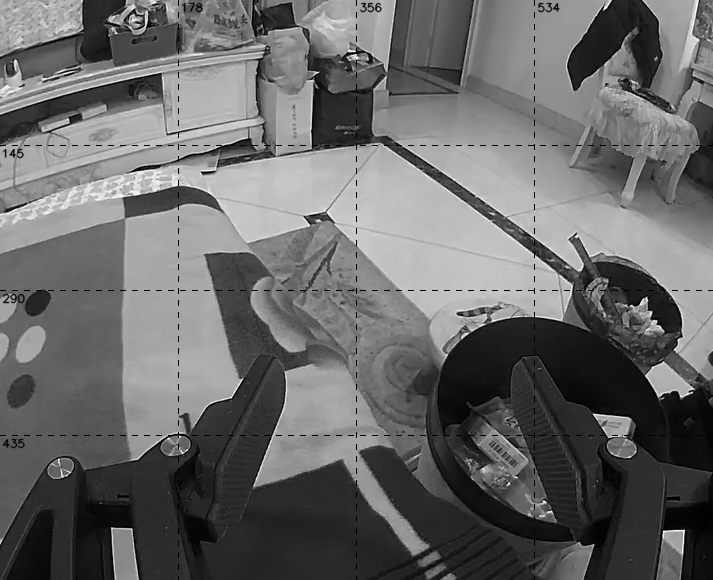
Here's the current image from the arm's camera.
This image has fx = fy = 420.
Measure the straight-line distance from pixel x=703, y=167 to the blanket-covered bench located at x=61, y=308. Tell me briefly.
Close to 3.19m.

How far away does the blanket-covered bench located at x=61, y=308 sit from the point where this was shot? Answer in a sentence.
The depth is 0.30m.

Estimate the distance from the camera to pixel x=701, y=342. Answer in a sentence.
It's about 1.01m away.

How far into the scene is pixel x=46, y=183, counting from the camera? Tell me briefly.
Roughly 1.35m from the viewpoint.

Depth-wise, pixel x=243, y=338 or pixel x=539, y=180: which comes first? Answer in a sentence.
Pixel x=243, y=338 is the nearer one.

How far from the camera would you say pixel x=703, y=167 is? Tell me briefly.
About 2.03m from the camera.

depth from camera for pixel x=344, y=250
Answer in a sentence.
It's about 1.25m away.

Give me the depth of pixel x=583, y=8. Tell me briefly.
Around 1.94m.

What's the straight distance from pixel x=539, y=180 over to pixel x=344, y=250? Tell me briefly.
Estimated: 1.12m.

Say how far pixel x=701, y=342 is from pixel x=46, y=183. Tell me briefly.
Just about 2.46m.

